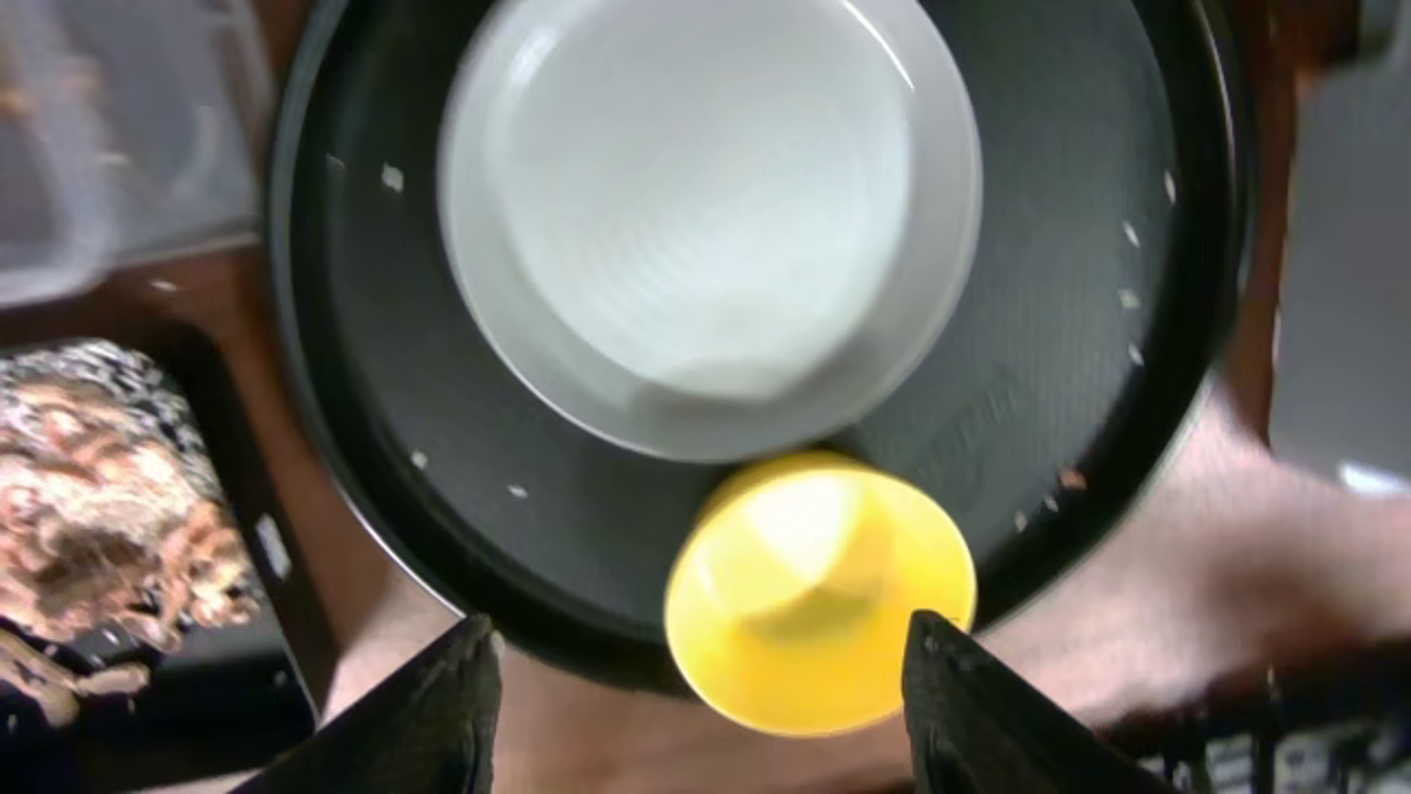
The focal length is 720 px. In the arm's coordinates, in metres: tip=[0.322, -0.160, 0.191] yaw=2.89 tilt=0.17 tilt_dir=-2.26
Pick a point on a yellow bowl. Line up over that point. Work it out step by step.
Yellow bowl: at (825, 550)
Going straight down, the gripper lands at: (669, 334)
Error right in the image ≈ 0.070 m
Error up in the image ≈ -0.101 m
Image right, in the arm's axes = (cos(yaw), sin(yaw)) = (cos(2.89), sin(2.89)) = (-0.969, 0.249)
Image up, in the arm's axes = (-sin(yaw), cos(yaw)) = (-0.249, -0.969)
Move = error right × image right + error up × image up = 0.070 × (-0.969, 0.249) + (-0.101) × (-0.249, -0.969) = (-0.043, 0.115) m
New position = tip + move = (0.322, -0.160) + (-0.043, 0.115) = (0.279, -0.045) m
Distance to move = √((-0.043)² + 0.115²) = 0.123 m
Already lined up (within 0.02 m)? 0.123 ≥ 0.02, so no
